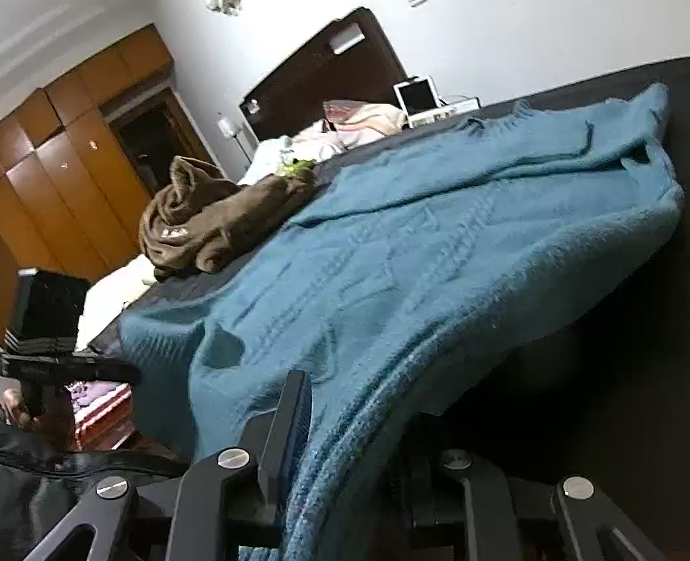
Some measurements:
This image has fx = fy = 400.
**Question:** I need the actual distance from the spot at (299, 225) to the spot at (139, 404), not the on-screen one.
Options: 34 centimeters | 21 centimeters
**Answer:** 34 centimeters

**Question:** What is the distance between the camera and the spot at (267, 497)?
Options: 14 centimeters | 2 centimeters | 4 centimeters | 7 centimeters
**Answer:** 7 centimeters

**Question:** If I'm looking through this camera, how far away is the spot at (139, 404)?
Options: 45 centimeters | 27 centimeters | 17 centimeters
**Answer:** 27 centimeters

